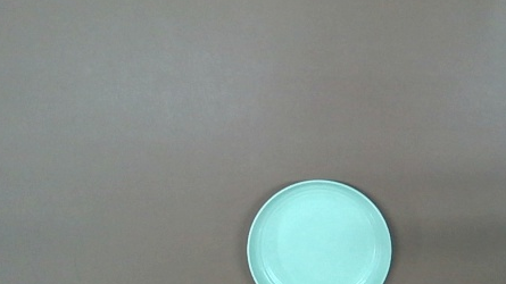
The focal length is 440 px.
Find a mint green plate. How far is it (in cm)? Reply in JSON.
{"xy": [318, 243], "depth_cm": 62.9}
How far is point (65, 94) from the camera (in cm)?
61.9
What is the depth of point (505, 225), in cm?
63.0
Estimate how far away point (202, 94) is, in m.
0.62
